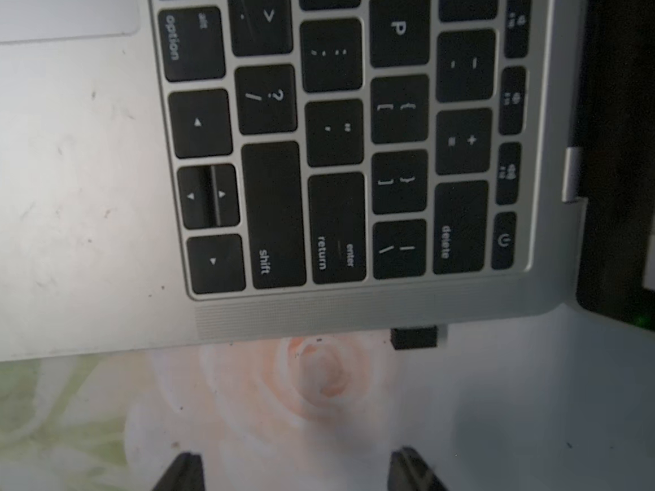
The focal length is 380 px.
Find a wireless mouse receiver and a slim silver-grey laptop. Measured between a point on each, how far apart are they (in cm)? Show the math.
Wireless mouse receiver: at (415, 338), depth ≈ 13.0 cm
Slim silver-grey laptop: at (3, 192), depth ≈ 11.0 cm
Offset across the image ≈ 13.4 cm
Depth offset = 13.0 - 11.0 = 2.0 cm
Distance = √(offset across the image² + depth offset²) = √(13.4² + 2.0²) = 13.5 cm
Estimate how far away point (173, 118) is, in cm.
10.7
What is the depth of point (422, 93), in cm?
10.7
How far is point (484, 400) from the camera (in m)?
0.141
